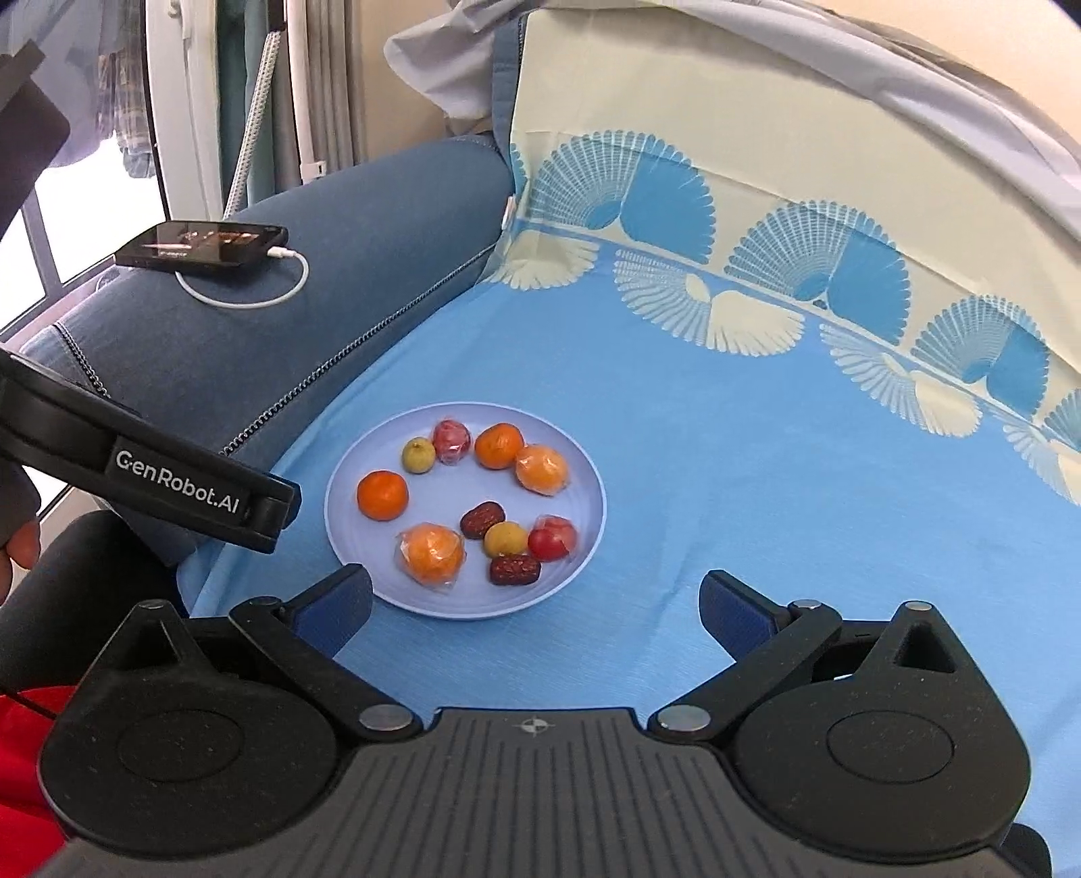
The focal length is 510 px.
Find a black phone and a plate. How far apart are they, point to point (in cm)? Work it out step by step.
Black phone: at (178, 245), depth ≈ 31.1 cm
Plate: at (440, 495), depth ≈ 37.4 cm
Offset in the image plane ≈ 30.1 cm
Depth offset = 37.4 − 31.1 = 6.3 cm
Total distance = √(offset in the image plane² + depth offset²) = √(30.1² + 6.3²) = 30.8 cm
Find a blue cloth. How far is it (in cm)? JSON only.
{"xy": [767, 471], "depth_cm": 42.0}
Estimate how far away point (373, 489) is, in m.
0.341
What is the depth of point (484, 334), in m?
0.544
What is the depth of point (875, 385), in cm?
52.5
